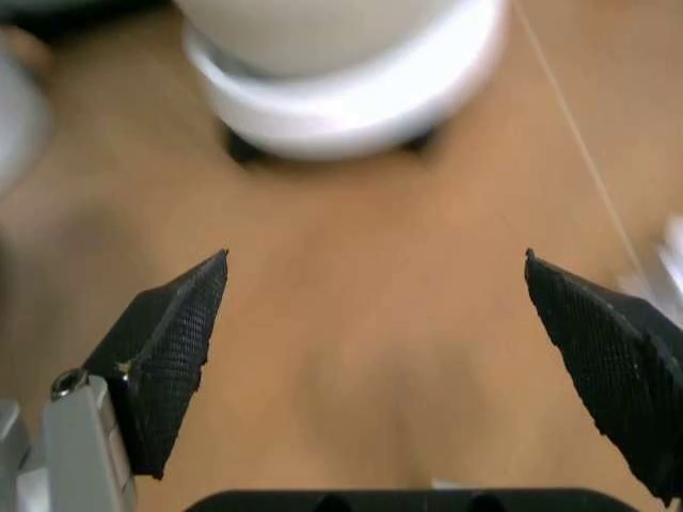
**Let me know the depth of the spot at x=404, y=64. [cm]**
~32.7cm

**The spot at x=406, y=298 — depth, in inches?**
~13.1in

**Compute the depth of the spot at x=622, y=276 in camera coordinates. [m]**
~0.299m

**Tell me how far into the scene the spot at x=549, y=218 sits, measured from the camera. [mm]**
~342mm

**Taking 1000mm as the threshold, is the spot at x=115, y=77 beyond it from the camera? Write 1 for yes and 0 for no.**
0

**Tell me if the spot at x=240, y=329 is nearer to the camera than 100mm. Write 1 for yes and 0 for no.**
0

